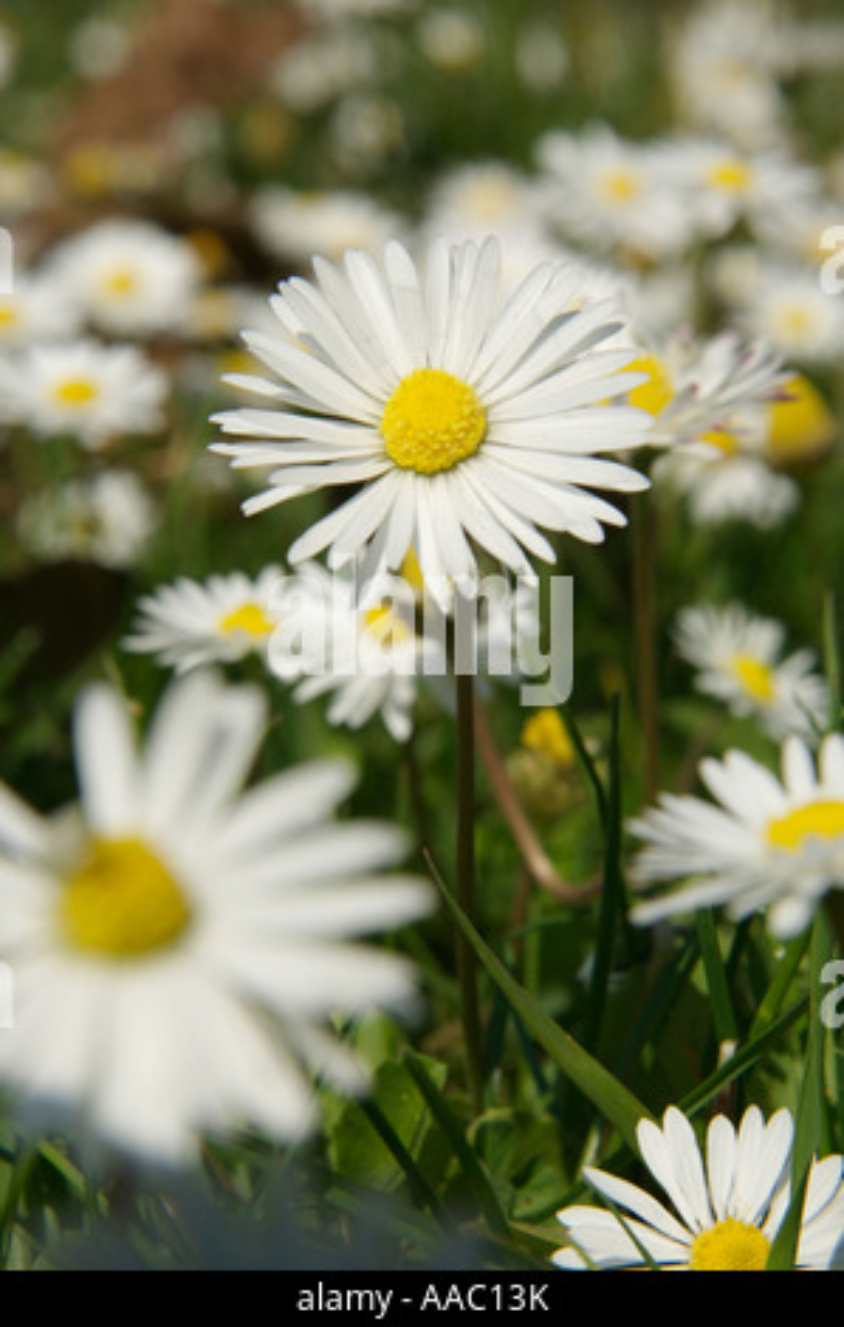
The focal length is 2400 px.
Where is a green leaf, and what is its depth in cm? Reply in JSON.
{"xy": [557, 1037], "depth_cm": 13.0}
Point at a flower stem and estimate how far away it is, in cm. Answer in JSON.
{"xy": [467, 887], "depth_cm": 14.5}
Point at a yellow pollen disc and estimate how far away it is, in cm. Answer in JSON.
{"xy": [122, 902], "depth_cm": 10.5}
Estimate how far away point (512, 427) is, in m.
0.142
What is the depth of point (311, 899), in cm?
10.5
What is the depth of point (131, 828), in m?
0.108
